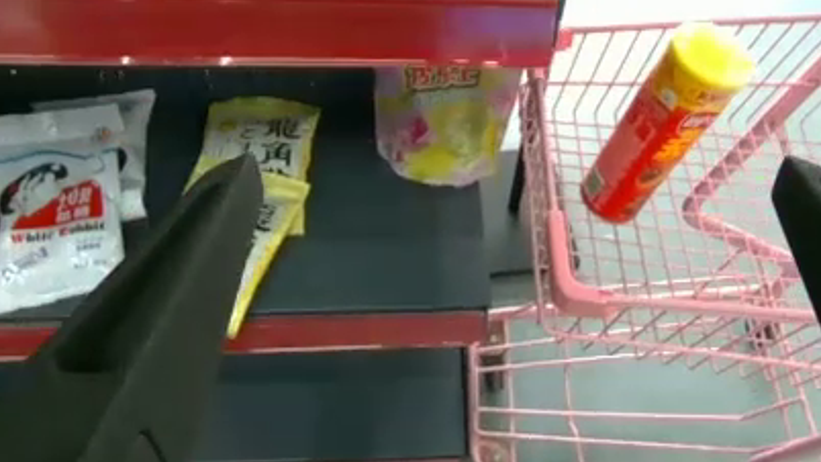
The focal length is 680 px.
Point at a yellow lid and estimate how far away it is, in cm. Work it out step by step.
Pixel: (707, 54)
Edges: (675, 35), (748, 77)
Apparent size = √((748 − 675)² + (77 − 35)²) = 84 px
Actual size ≈ 6.3 cm
Depth = focal length × actual size / apparent size = 680 × 6.3 / 84 = 51.0 cm
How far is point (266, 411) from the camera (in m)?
1.01
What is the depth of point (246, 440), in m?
0.99
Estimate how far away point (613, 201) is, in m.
0.64
